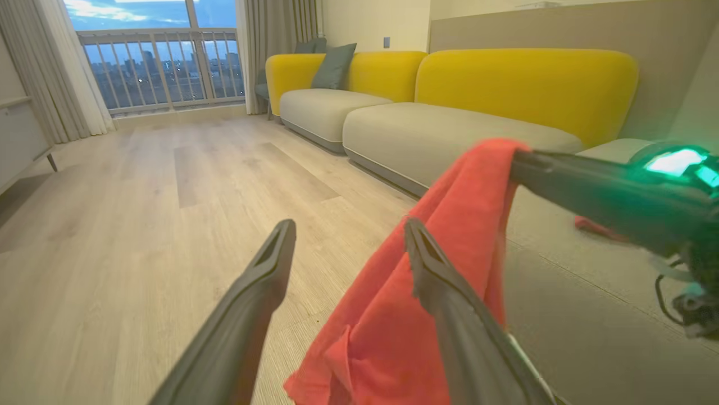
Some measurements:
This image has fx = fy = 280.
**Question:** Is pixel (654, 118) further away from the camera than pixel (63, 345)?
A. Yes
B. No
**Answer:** A

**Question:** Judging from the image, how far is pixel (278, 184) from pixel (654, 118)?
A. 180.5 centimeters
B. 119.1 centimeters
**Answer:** A

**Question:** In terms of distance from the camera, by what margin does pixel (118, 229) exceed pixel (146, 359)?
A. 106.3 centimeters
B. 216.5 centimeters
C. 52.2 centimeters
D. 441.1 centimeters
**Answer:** C

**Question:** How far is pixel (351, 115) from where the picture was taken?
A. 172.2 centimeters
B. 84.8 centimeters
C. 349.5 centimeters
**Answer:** A

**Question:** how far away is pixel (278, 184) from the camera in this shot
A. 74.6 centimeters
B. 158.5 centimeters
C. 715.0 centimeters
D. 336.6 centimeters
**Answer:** B

